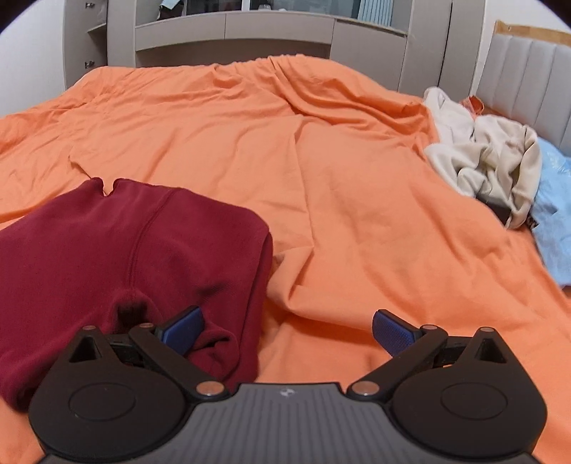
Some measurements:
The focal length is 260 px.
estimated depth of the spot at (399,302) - 0.23 metres
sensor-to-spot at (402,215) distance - 0.28 metres
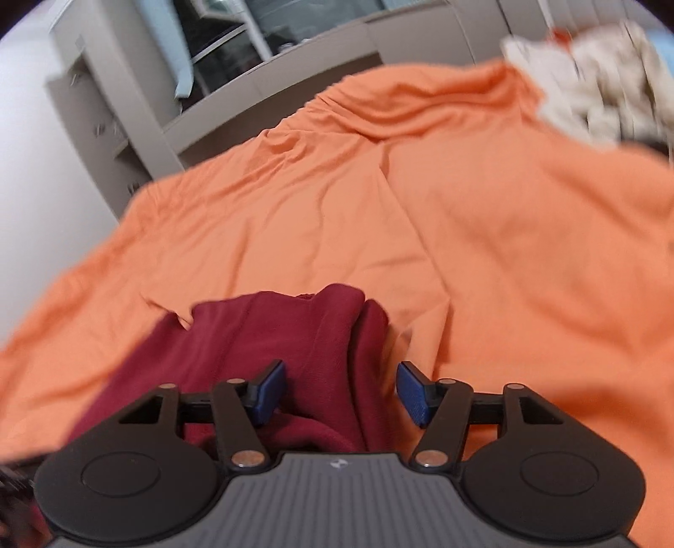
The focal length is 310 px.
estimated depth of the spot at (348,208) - 0.39 metres
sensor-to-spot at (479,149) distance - 0.32 metres
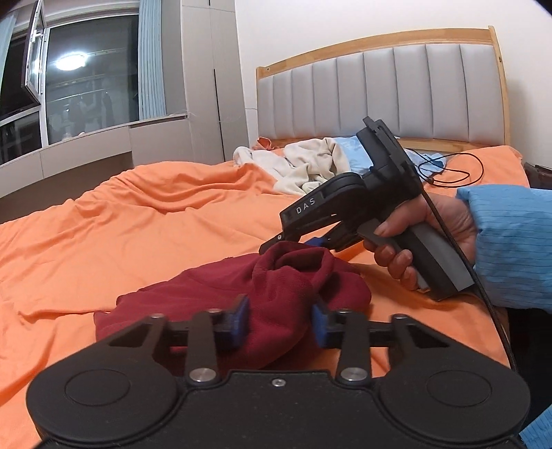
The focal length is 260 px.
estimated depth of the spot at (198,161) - 1.86 metres
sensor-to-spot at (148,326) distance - 0.09 metres
